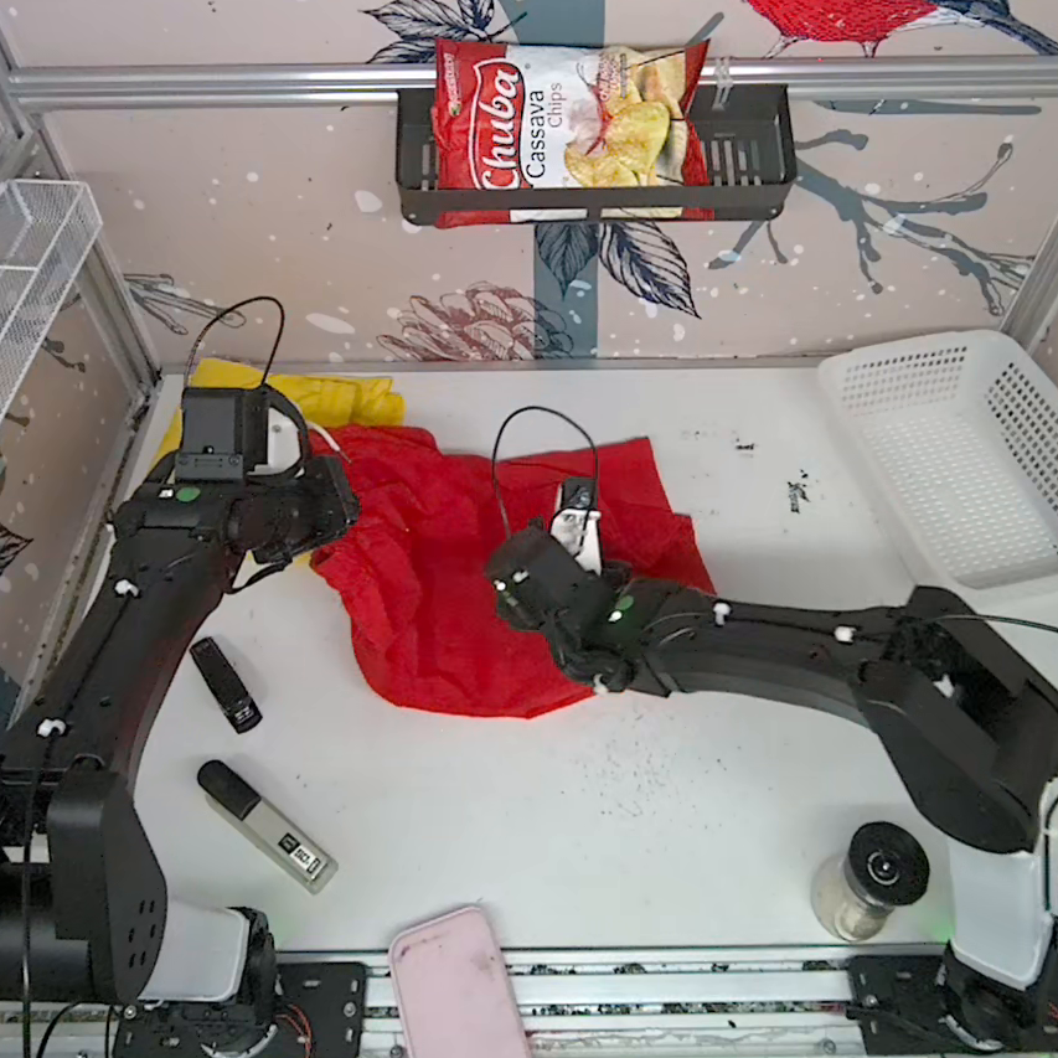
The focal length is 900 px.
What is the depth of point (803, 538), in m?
1.08
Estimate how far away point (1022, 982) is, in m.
0.62
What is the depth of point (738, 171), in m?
0.97
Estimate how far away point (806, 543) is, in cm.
110.0
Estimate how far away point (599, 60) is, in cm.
88.4
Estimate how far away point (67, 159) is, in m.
1.05
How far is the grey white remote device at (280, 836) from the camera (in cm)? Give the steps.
Actual size ~ 12.4 cm
Edges: (227, 791), (332, 882)
Size in pixels = sqrt((332 - 227)**2 + (882 - 791)**2) = 139 px
Depth = focal length * actual size / size in pixels = 900 * 12.4 / 139 = 80.3 cm
